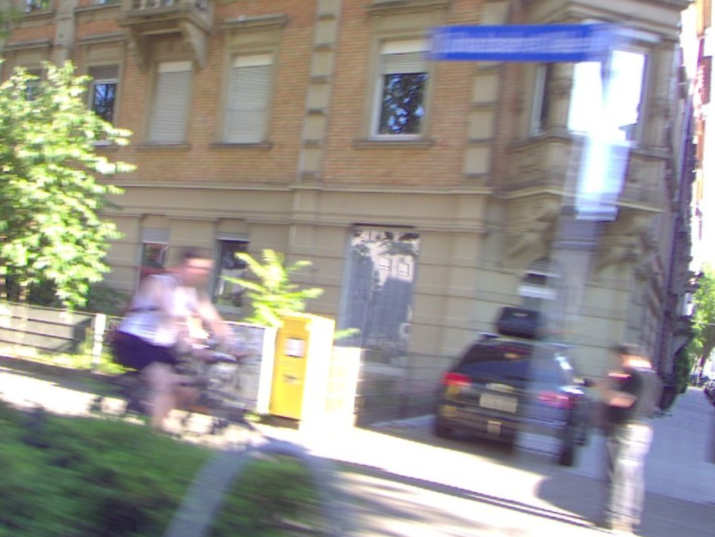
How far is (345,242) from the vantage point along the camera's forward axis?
53.3ft

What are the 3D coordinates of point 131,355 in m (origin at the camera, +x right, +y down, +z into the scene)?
(-1.65, 0.61, 5.40)

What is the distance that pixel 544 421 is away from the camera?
3336 millimetres

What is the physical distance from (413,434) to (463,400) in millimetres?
795

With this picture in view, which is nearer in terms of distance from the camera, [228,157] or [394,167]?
[394,167]

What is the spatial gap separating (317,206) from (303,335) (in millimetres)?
7514

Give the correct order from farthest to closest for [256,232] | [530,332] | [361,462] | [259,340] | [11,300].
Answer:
[256,232], [11,300], [530,332], [259,340], [361,462]

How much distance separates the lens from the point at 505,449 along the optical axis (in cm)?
1051

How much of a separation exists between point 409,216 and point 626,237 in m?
3.95

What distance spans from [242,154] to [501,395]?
965 cm

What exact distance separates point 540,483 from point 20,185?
915cm

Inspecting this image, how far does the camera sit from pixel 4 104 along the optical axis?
12.1 meters

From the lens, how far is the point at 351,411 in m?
10.2

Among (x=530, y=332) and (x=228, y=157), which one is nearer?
(x=530, y=332)

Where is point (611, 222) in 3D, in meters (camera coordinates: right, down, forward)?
(4.68, -0.80, 15.61)

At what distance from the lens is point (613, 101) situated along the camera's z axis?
3105 millimetres

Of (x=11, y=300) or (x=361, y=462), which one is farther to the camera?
(x=11, y=300)

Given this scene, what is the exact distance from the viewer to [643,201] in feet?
48.8

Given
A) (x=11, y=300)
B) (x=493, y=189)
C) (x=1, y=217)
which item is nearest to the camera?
(x=1, y=217)

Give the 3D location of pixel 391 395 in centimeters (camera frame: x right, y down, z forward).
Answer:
(54, 203, 1287)

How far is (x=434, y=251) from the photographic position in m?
15.4

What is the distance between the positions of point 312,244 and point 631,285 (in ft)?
24.8

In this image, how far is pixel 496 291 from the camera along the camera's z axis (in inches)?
602
